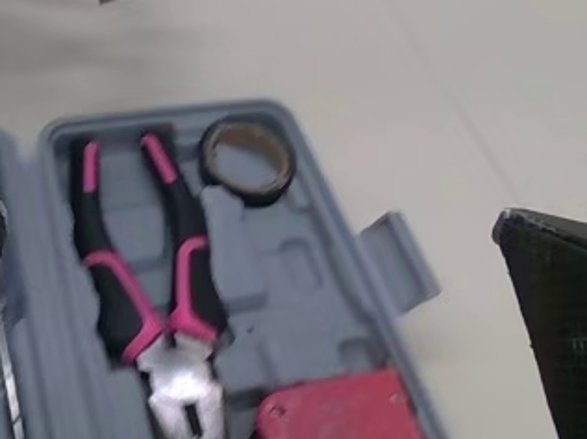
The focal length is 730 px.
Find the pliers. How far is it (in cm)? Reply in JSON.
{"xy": [169, 347], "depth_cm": 25.9}
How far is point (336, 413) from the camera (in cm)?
25.3
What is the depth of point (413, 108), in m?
0.383
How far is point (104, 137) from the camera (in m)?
0.315
